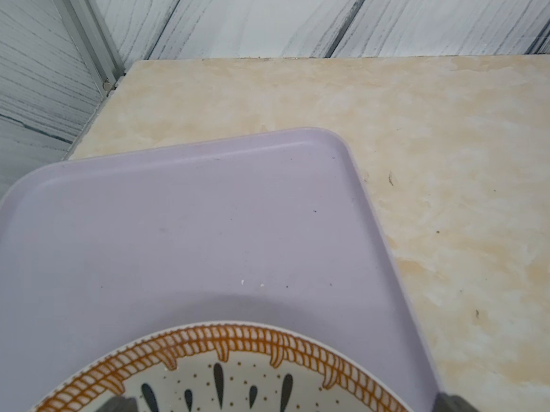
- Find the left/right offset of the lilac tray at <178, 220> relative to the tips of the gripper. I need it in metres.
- For the lilac tray at <178, 220>: 0.066 m left.
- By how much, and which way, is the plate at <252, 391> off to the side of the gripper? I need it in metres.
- Should be 0.009 m left.
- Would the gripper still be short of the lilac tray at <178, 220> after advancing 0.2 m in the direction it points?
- No.
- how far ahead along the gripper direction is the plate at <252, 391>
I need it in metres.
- About 0.036 m, forward only.
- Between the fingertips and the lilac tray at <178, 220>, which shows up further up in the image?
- The lilac tray at <178, 220> is further up in the image.
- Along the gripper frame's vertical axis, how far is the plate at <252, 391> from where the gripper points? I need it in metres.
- Go 0.045 m down.
